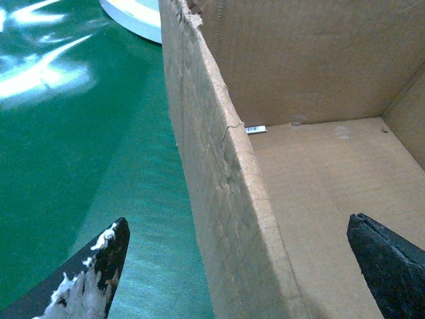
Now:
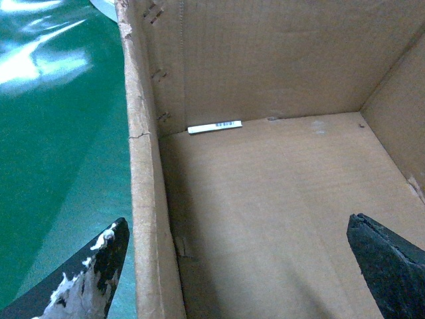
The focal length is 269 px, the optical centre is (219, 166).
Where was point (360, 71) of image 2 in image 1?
[386, 75]
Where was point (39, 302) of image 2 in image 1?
on the gripper
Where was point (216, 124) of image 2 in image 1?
hidden
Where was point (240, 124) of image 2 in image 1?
[265, 129]
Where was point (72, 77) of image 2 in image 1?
[91, 85]
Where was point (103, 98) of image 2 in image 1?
[123, 105]
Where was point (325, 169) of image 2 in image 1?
[354, 174]
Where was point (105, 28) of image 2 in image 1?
[123, 38]
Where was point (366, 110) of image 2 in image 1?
[389, 116]
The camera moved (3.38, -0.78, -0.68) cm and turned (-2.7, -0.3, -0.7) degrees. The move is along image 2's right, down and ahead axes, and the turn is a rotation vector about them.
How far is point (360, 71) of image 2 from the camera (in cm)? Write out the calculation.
Same point in image 1: (386, 75)
Lens distortion: small
Without the rotation = (386, 75) rotated by (2.7, 0.3, 0.7) degrees = (392, 62)
Shift in x = 392 - 360 = 32 px
Pixels from centre = 392 - 219 = 173 px
Depth = (focal length · move right - pixels from centre · move ahead) / shift = (269 · 3.38 - 173 · (-0.68)) / 32 = (909.22 - (-117.64)) / 32 = 1026.86 / 32 = 32.1 cm
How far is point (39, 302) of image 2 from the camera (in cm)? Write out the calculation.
Same point in image 1: it moves with the camera, so can't triangulate
Estimated depth ≈ 6.2 cm
